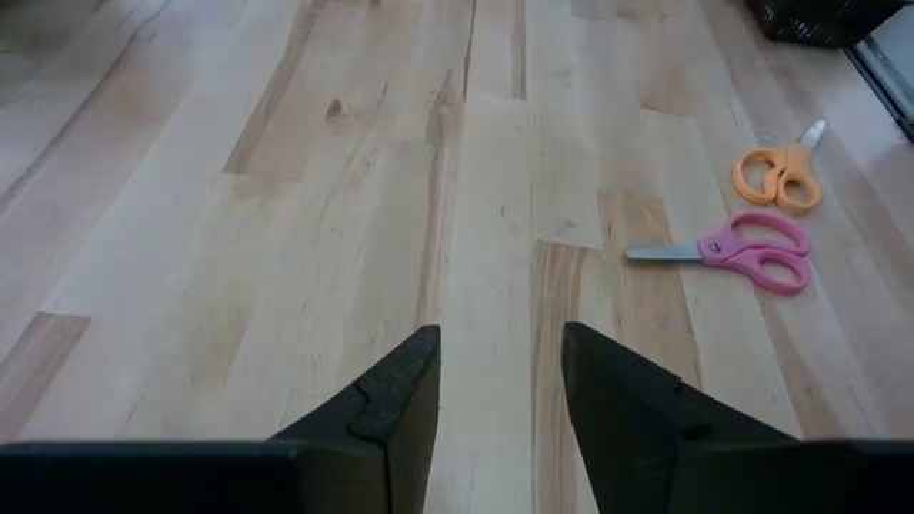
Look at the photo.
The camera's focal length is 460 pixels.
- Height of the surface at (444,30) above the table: 0 mm
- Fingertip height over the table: 99 mm
